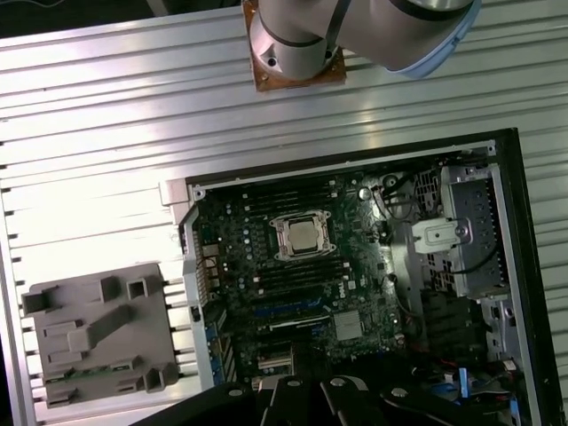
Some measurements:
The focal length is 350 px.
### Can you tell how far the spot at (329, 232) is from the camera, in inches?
Roughly 23.1 inches.

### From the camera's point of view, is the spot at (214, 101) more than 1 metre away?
No

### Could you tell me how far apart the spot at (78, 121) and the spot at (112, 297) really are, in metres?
I'd say 0.307 metres.

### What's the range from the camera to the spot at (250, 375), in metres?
Its depth is about 0.577 metres.

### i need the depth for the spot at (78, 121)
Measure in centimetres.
It's 59.9 centimetres away.

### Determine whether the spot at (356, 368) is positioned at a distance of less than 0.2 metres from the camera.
No

